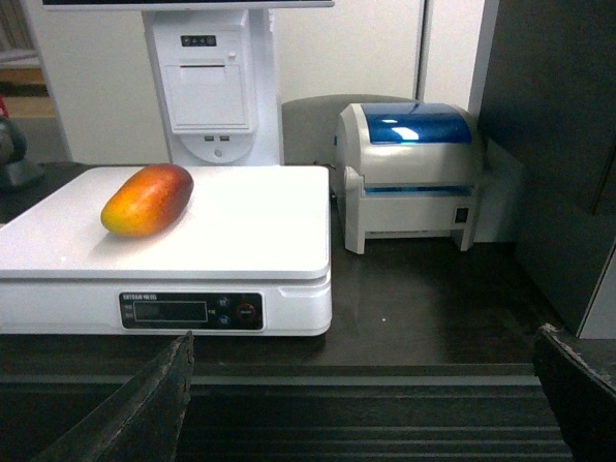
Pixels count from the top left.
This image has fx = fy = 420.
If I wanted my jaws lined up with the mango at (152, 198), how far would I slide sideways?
Close to 17.5 centimeters to the left.
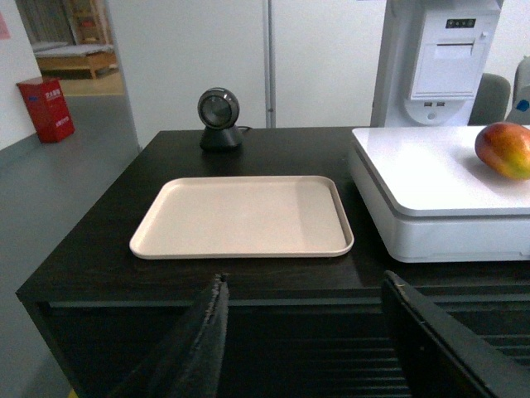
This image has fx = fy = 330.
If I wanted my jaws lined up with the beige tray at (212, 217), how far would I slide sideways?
Close to 10.1 centimeters to the left.
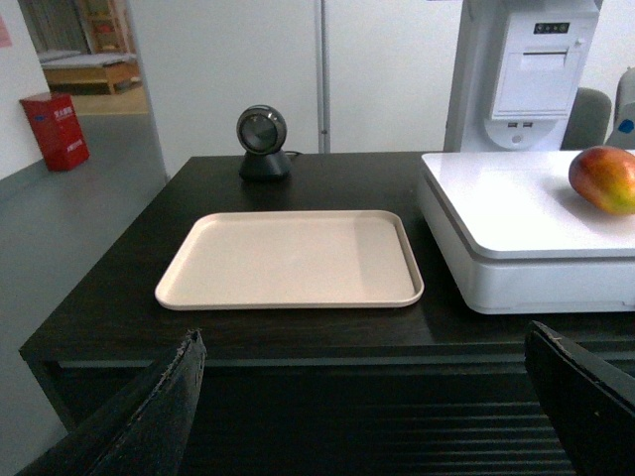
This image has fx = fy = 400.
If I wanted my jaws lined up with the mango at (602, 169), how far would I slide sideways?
Close to 27.4 centimeters to the right.
